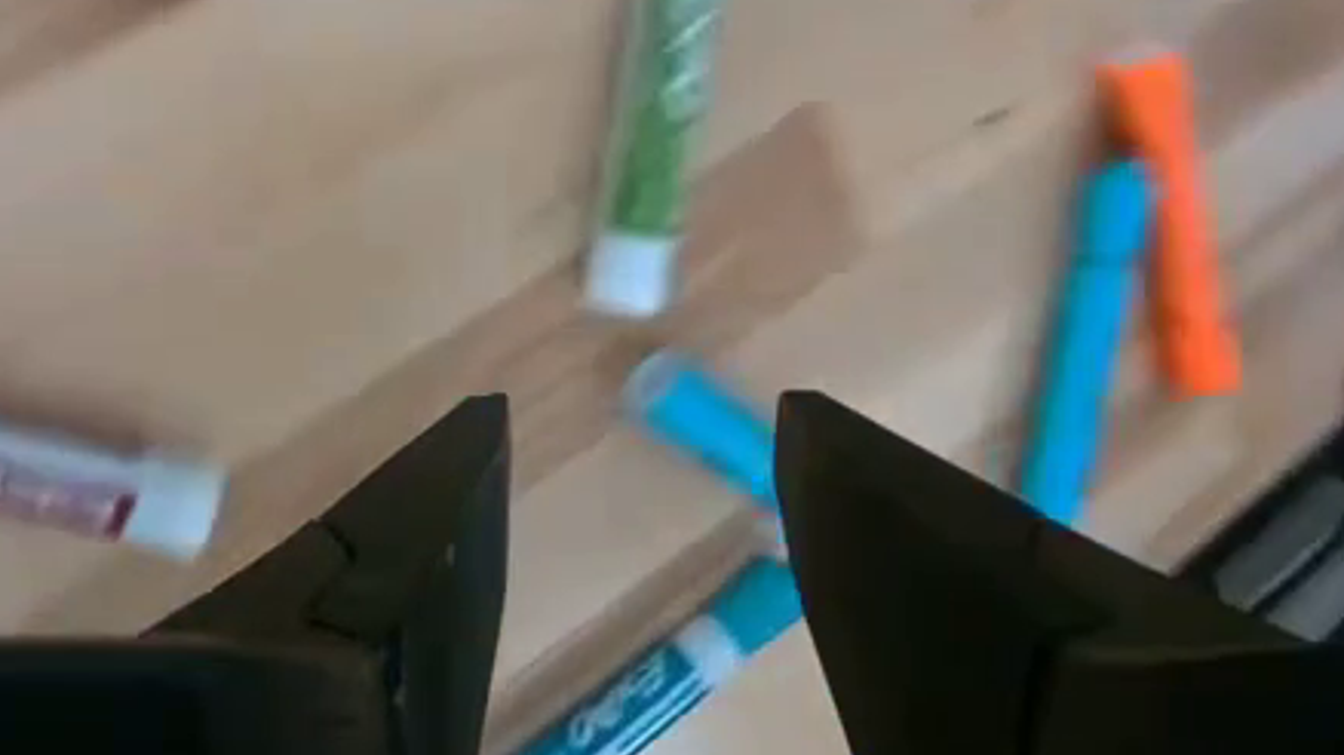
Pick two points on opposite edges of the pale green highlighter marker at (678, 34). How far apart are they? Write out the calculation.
Physical span ≈ 1.8 cm
Edge pixels: (633, 26), (714, 41)
Span in the image = sqrt((714 - 633)^2 + (41 - 26)^2) = 82 px
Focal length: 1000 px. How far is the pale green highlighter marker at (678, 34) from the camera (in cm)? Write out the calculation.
Distance = focal length * physical span / span in the image = 1000 * 1.8 / 82 = 22.0 cm
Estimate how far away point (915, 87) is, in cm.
26.2
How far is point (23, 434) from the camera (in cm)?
18.4
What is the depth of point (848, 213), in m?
0.263
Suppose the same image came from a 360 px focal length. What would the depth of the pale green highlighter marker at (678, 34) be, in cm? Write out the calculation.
Distance = focal length * physical span / span in the image = 360 * 1.8 / 82 = 7.9 cm
